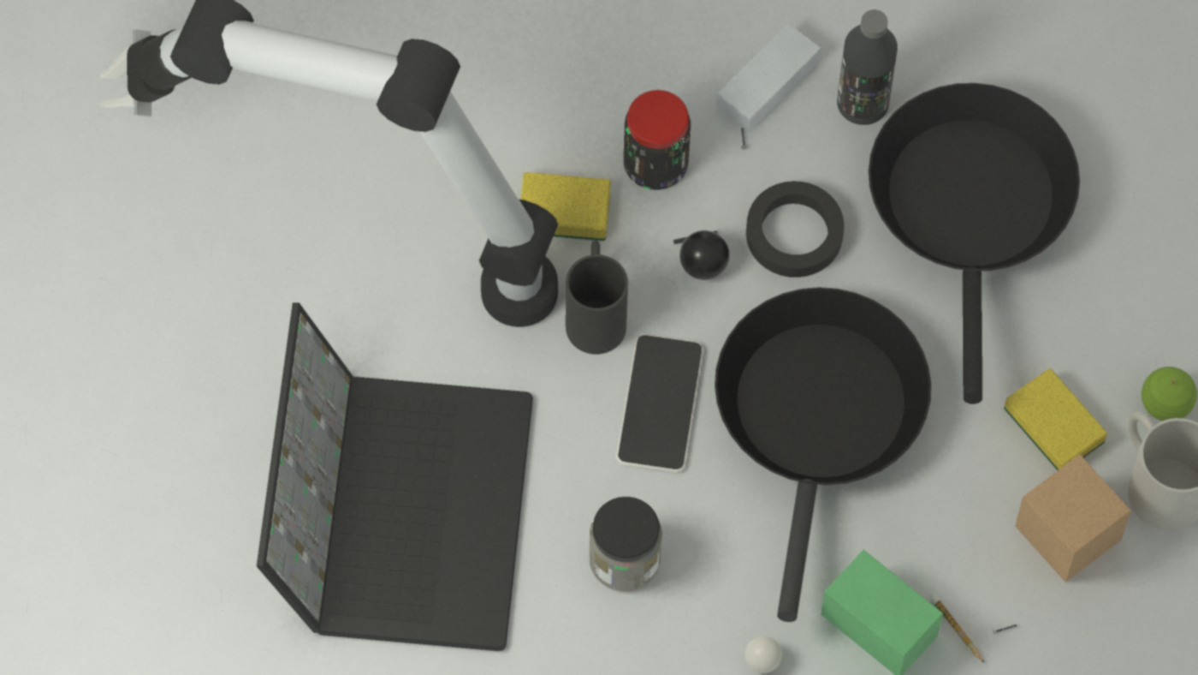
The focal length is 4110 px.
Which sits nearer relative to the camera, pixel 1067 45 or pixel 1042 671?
pixel 1042 671

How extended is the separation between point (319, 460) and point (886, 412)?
24.96 inches

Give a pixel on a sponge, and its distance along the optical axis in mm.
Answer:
[1054, 419], 4549 mm

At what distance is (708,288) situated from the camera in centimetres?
464.0

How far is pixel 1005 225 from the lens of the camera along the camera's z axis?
4673 mm

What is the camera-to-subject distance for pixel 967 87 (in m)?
4.704

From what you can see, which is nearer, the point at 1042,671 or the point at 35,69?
the point at 1042,671

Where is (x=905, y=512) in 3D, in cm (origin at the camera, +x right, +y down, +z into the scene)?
(33.8, 19.3, 452.7)

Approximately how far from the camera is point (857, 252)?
4.661 meters

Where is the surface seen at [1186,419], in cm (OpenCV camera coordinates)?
(63.7, 8.9, 445.9)

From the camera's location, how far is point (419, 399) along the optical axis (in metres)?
4.565

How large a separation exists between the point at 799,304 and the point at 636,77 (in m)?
0.355

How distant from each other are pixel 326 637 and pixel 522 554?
0.765 feet

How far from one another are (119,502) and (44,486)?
0.086 meters

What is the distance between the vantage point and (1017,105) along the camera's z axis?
15.432 feet

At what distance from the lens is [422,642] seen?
444.9cm

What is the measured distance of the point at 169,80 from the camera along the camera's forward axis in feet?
14.448

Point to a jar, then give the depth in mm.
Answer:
(656,140), 4589 mm
